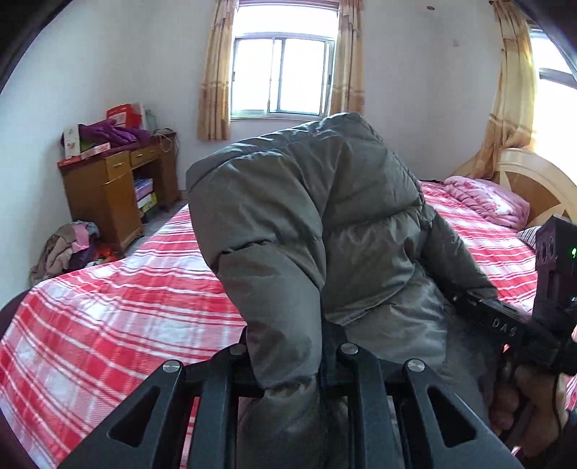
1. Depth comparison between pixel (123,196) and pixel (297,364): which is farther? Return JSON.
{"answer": "pixel (123,196)"}
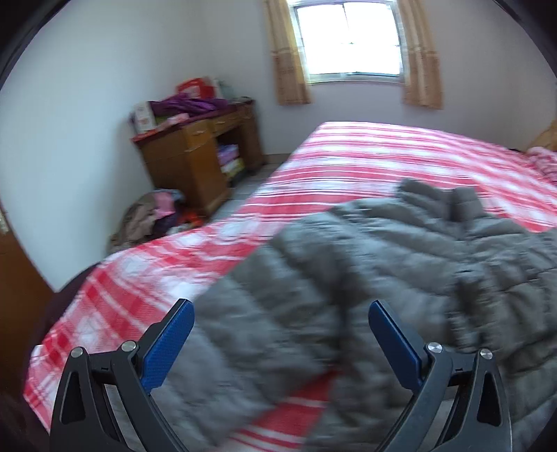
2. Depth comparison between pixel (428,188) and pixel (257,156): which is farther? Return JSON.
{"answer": "pixel (257,156)"}
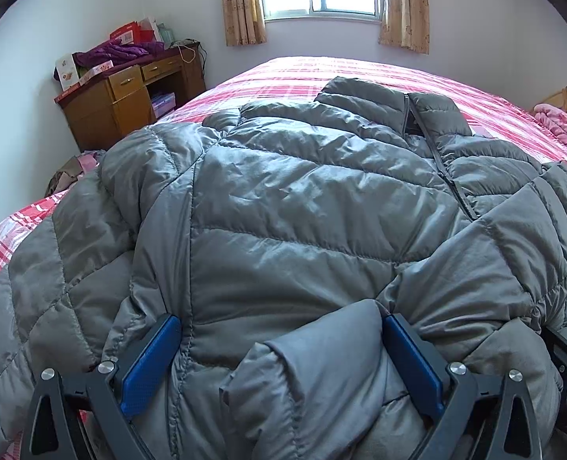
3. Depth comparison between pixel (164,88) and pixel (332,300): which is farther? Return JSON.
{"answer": "pixel (164,88)"}
